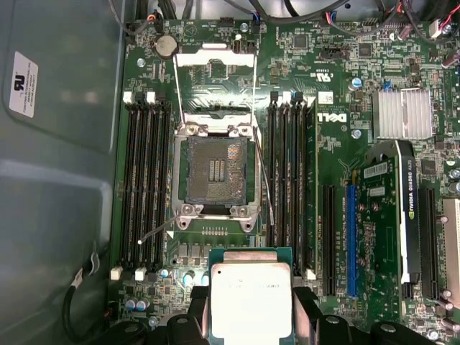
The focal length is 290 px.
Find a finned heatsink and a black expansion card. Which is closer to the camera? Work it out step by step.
Finned heatsink: pixel (402, 113), depth ≈ 23.7 cm
Black expansion card: pixel (402, 208), depth ≈ 17.2 cm
Compare the depths: 17.2 < 23.7
Closer to the camera: black expansion card
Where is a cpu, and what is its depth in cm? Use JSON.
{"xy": [248, 296], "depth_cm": 14.0}
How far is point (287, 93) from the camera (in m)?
0.236
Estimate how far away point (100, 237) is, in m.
0.241
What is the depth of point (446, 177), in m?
0.241
